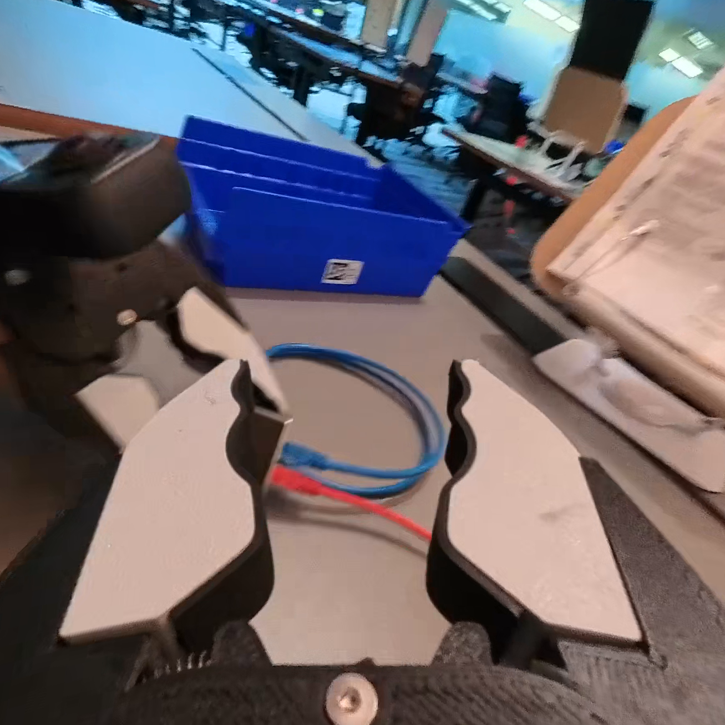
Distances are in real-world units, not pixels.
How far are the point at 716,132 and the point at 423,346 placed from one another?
1.100 ft

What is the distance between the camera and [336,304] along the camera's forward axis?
0.503 metres

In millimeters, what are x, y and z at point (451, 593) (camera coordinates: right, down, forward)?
(14, 38, 71)

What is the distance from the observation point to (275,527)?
0.259 m

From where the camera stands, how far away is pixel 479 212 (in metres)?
2.671

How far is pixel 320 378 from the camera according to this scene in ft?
1.273

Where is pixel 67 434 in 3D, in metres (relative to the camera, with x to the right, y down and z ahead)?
(-0.126, 0.031, 0.184)

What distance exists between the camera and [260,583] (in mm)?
72

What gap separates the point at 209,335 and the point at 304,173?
44.6cm

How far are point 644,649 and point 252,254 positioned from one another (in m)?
0.434

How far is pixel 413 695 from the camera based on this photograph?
1.90 inches

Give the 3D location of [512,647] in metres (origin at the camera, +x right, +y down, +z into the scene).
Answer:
(0.022, 0.042, 0.064)

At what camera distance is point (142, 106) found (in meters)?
0.779

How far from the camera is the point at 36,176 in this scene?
13.2 centimetres

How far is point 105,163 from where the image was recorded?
0.415 ft
